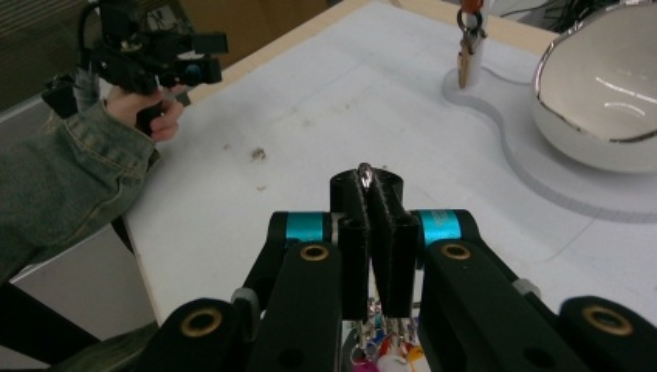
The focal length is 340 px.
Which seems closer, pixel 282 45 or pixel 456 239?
pixel 456 239

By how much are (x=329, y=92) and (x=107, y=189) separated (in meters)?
0.287

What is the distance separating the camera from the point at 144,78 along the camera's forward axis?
297 mm

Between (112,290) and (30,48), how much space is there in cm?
188.5

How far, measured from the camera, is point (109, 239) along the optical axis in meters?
1.315

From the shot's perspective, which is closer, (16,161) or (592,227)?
(592,227)

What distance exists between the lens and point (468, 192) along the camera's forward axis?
0.313 m

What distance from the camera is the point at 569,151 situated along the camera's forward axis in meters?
0.267

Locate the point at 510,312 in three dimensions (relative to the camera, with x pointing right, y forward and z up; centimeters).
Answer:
(2.9, 5.3, -2.0)

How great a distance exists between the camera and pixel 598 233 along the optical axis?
10.40 inches

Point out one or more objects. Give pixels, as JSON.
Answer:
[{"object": "tags", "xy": [380, 351]}]

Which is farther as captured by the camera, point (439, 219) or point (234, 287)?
point (234, 287)

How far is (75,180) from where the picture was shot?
0.335 metres

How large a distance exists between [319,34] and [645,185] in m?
0.466

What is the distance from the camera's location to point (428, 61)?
1.468 feet

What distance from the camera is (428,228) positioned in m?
0.082

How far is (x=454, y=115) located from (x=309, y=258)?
35.4cm

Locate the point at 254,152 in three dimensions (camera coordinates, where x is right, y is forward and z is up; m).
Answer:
(-0.090, 0.415, 0.040)
